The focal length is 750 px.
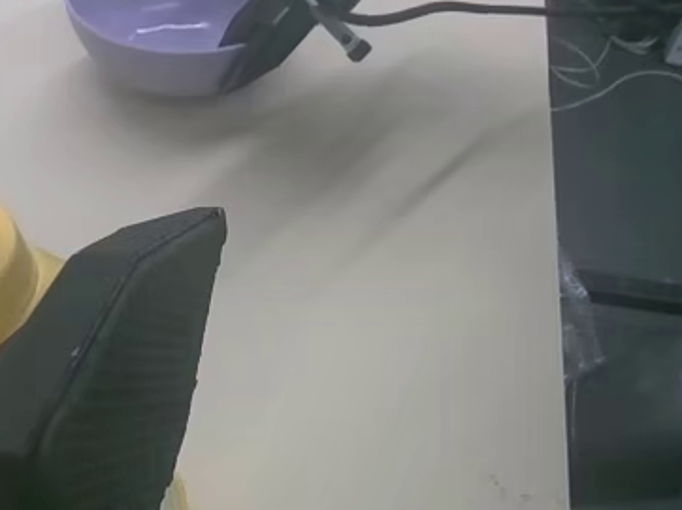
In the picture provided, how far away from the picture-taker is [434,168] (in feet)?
1.37

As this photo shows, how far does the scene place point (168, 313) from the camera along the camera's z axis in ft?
0.27

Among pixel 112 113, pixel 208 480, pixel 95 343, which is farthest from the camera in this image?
pixel 112 113

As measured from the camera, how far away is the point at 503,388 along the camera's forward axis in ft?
1.11

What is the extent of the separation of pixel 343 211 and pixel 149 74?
0.13m

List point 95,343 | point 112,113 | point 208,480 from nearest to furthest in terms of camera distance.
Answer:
point 95,343 < point 208,480 < point 112,113

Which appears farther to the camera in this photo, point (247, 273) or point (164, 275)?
point (247, 273)

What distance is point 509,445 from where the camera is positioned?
0.32 m

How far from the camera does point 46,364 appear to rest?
0.220 ft

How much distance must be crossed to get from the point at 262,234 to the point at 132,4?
18.9cm

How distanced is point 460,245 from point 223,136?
0.484 ft

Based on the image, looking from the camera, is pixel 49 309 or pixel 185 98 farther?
pixel 185 98

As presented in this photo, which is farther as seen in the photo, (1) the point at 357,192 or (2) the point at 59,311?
(1) the point at 357,192

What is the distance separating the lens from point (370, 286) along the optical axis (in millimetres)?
371

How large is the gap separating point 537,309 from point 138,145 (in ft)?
0.76

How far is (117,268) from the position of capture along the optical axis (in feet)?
0.25

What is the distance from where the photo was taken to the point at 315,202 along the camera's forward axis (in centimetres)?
40.1

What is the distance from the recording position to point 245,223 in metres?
0.39

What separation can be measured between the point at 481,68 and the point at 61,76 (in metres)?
0.26

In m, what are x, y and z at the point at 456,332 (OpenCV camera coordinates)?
(0.055, 0.037, 0.356)

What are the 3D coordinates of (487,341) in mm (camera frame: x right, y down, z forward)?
(69, 41, 353)

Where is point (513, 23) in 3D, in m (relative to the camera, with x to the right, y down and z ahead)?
(0.120, -0.163, 0.500)

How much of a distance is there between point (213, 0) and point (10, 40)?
0.12 m
